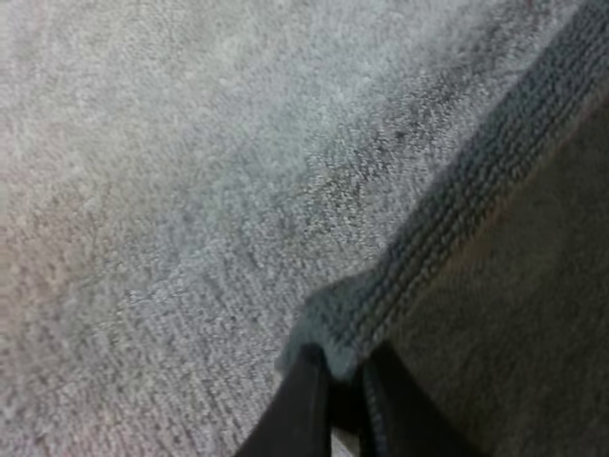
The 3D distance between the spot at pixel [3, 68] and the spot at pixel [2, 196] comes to 0.06m.
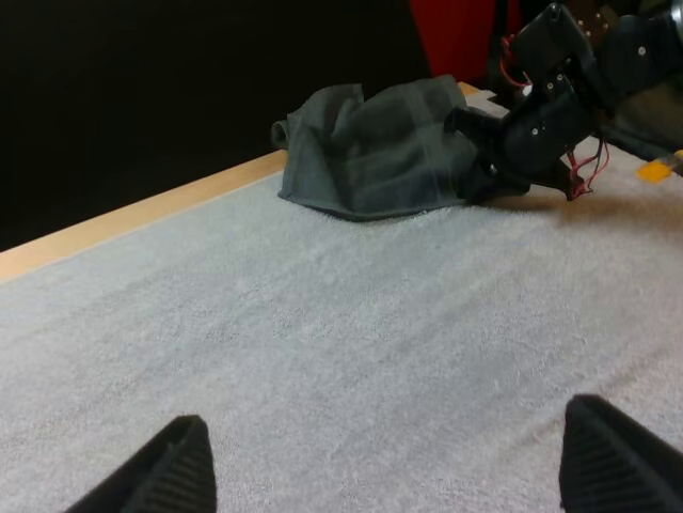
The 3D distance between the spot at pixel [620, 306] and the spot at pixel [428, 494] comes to 0.25m.
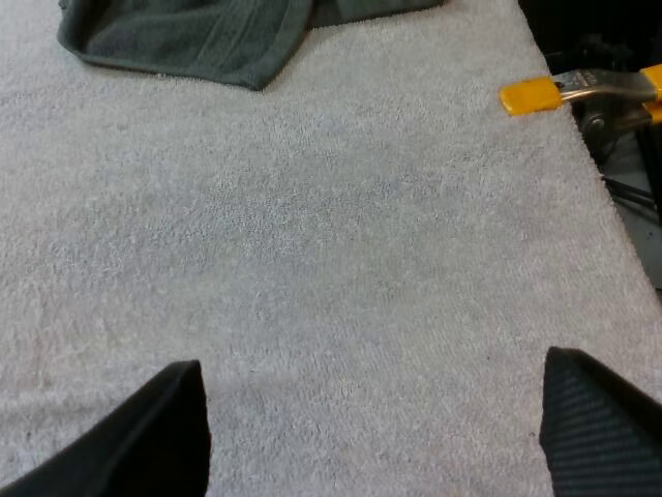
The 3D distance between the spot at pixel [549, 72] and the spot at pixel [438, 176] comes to 0.12m.
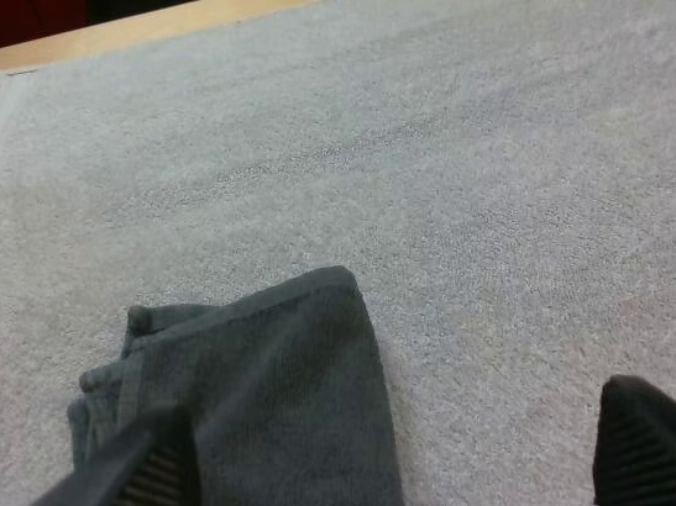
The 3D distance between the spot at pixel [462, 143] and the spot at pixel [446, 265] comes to 0.09m.
